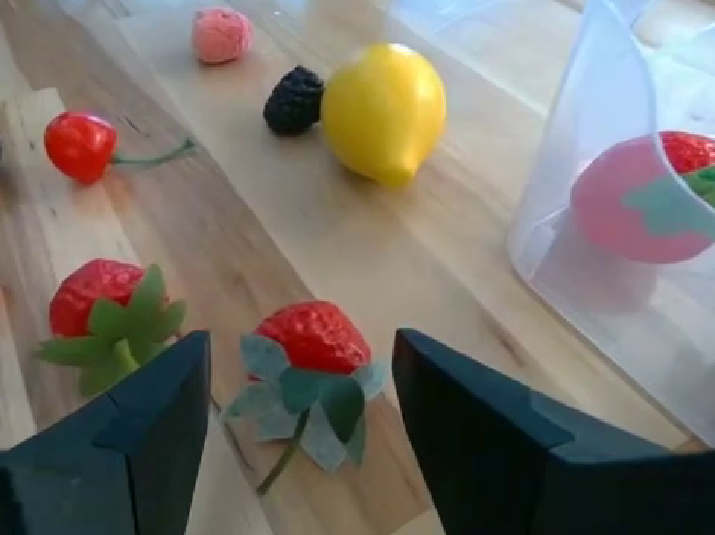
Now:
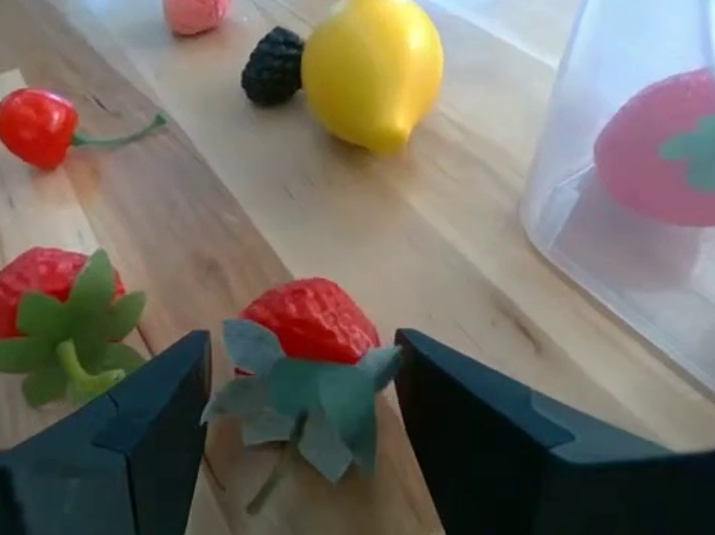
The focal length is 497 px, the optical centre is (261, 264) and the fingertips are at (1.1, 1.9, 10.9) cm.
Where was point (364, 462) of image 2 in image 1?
[359, 455]
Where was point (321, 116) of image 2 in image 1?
[337, 150]
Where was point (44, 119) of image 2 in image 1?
[88, 139]
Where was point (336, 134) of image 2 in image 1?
[349, 166]
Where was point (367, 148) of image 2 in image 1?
[376, 180]
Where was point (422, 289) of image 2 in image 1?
[421, 307]
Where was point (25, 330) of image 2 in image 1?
[94, 331]
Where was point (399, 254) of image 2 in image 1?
[402, 276]
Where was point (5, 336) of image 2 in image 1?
[72, 335]
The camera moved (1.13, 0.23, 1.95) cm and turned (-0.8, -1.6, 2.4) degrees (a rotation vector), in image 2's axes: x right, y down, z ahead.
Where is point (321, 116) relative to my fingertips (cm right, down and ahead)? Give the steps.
In image 1: (337, 150)
Lens distortion: small
Corrected for the turn = (337, 150) rotated by (0.8, 1.6, -2.4) degrees = (347, 139)
Shift in x = 347 - 321 = 26 px
Pixels from centre = 347 - 261 = 86 px
Depth = (focal length * move right - pixels from centre * move ahead) / shift = (497 * 1.13 - 86 * 1.95) / 26 = (561.61 - 167.7) / 26 = 393.91 / 26 = 15.2 cm
Right of the camera = (x - centre x) * depth / focal length = (321 - 261) * 15.2 / 497 = 1.8 cm
Down from the camera = (y - centre y) * depth / focal length = (116 - 264) * 15.2 / 497 = -4.5 cm
From the fingertips = (right, down, depth) - fingertips = (1.8, -4.5, 15.2) - (1.1, 1.9, 10.9) = (0.7, -6.4, 4.3) cm
Is that point where the fingertips would close? no
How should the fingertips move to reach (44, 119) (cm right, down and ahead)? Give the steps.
In image 1: (88, 139)
Lens distortion: small
Corrected for the turn = (88, 139) rotated by (0.8, 1.6, -2.4) degrees = (98, 140)
Shift in x = 98 - 44 = 54 px
Pixels from centre = 98 - 261 = -163 px
Depth = (focal length * move right - pixels from centre * move ahead) / shift = (497 * 1.13 - (-163) * 1.95) / 54 = (561.61 - (-317.85)) / 54 = 879.46 / 54 = 16.3 cm
Right of the camera = (x - centre x) * depth / focal length = (44 - 261) * 16.3 / 497 = -7.1 cm
Down from the camera = (y - centre y) * depth / focal length = (119 - 264) * 16.3 / 497 = -4.8 cm
From the fingertips = (right, down, depth) - fingertips = (-7.1, -4.8, 16.3) - (1.1, 1.9, 10.9) = (-8.2, -6.7, 5.4) cm
Is that point where the fingertips would close? no
